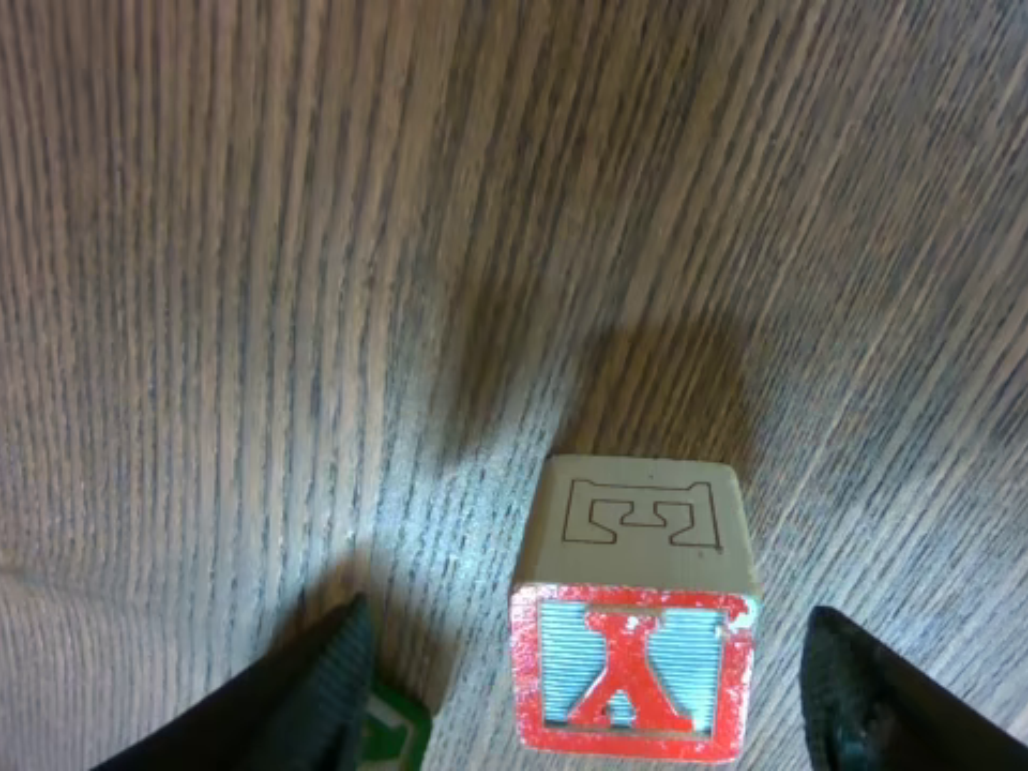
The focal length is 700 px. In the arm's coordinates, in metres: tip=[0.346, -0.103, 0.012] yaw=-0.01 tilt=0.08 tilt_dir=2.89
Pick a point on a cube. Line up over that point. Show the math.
Cube: pixel (632, 609)
Where the gripper would land: (585, 638)
Offset right in the picture ≈ 0.007 m
Offset up in the picture ≈ 0.013 m
Picture right, in the arm's axes = (cos(yaw), sin(yaw)) = (cos(-0.01), sin(-0.01)) = (1.000, -0.010)
Picture up, in the arm's axes = (-sin(yaw), cos(yaw)) = (0.010, 1.000)
Move = offset right * picture right + offset up * picture up = 0.007 * (1.000, -0.010) + 0.013 * (0.010, 1.000) = (0.007, 0.013) m
New position = tip + move = (0.346, -0.103) + (0.007, 0.013) = (0.353, -0.090) m
Length of the move = sqrt(0.007^2 + 0.013^2) = 0.015 m
Already lined up (within 0.02 m)? 0.015 < 0.02, so yes
